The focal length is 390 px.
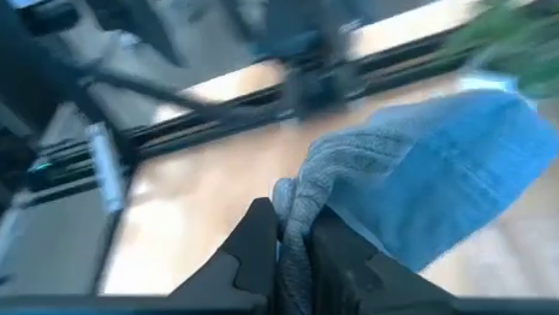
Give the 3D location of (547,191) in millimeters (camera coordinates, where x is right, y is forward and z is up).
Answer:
(269, 412, -35)

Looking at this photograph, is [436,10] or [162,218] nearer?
[162,218]

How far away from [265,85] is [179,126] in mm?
176

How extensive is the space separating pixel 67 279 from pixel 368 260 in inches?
25.19

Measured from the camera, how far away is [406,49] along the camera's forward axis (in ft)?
2.032

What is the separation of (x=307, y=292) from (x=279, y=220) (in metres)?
0.018

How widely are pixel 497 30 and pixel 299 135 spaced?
286 mm

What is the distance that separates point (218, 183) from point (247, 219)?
521 millimetres

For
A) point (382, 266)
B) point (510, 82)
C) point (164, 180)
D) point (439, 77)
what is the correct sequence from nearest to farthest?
1. point (382, 266)
2. point (510, 82)
3. point (439, 77)
4. point (164, 180)

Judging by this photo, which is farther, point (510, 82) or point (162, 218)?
point (162, 218)

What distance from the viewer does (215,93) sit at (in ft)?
2.567

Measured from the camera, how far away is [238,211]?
548mm

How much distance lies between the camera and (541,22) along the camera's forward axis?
408mm

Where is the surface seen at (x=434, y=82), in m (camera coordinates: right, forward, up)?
(0.219, 0.575, 0.106)

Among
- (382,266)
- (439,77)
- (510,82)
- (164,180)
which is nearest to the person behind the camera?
(382,266)

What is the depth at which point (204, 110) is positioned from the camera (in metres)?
0.623

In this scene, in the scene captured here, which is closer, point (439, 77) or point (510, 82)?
point (510, 82)

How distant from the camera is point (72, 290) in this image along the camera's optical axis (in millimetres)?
563

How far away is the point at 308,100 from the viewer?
61.0 cm

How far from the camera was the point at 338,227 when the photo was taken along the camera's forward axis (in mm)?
88

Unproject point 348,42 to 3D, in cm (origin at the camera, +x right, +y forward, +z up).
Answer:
(9.9, 58.3, 16.7)

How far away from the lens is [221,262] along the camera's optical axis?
0.069 m

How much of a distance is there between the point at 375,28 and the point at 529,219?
43.6cm
